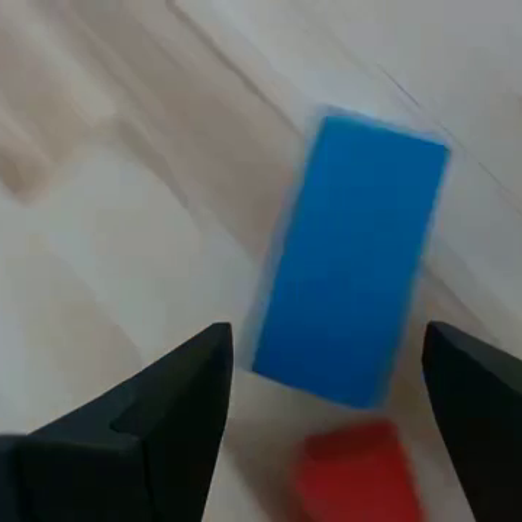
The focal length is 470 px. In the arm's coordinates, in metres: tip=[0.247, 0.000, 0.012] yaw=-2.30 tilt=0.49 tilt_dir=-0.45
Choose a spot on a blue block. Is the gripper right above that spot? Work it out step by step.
Blue block: at (353, 279)
Where the gripper would land: (337, 345)
Error right in the image ≈ 0.004 m
Error up in the image ≈ 0.014 m
Image right, in the arm's axes = (cos(yaw), sin(yaw)) = (cos(-2.30), sin(-2.30)) = (-0.666, -0.746)
Image up, in the arm's axes = (-sin(yaw), cos(yaw)) = (0.746, -0.666)
Move = error right * image right + error up * image up = 0.004 * (-0.666, -0.746) + 0.014 * (0.746, -0.666) = (0.008, -0.012) m
Target = tip + move = (0.247, 0.000) + (0.008, -0.012) = (0.255, -0.012) m
Length of the move = sqrt(0.008^2 + (-0.012)^2) = 0.014 m
Lined up (within 0.02 m)? 0.014 < 0.02, so yes
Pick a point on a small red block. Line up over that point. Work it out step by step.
Small red block: at (357, 464)
Where the gripper would land: (337, 345)
Error right in the image ≈ 0.003 m
Error up in the image ≈ -0.026 m
Image right, in the arm's axes = (cos(yaw), sin(yaw)) = (cos(-2.30), sin(-2.30)) = (-0.666, -0.746)
Image up, in the arm's axes = (-sin(yaw), cos(yaw)) = (0.746, -0.666)
Move = error right * image right + error up * image up = 0.003 * (-0.666, -0.746) + (-0.026) * (0.746, -0.666) = (-0.021, 0.015) m
Target = tip + move = (0.247, 0.000) + (-0.021, 0.015) = (0.226, 0.015) m
Length of the move = sqrt((-0.021)^2 + 0.015^2) = 0.026 m
Lined up before the move (within 0.02 m)? 0.026 >= 0.02, so no
